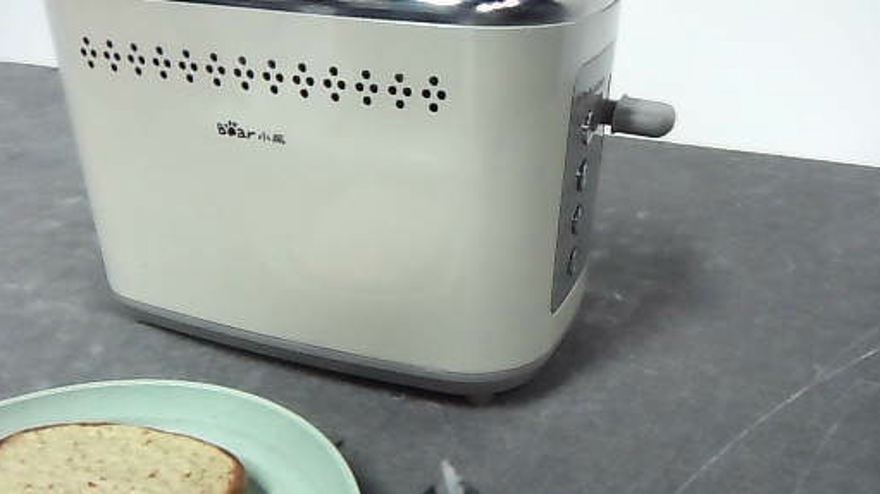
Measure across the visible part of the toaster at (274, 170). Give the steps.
Real span: about 24.1 cm
Endpoints: (83, 169), (598, 172)
Span in the image = sqrt((598 - 83)^2 + (172 - 169)^2) = 515 px
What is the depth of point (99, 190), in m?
0.371
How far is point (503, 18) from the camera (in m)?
0.273
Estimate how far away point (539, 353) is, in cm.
36.2
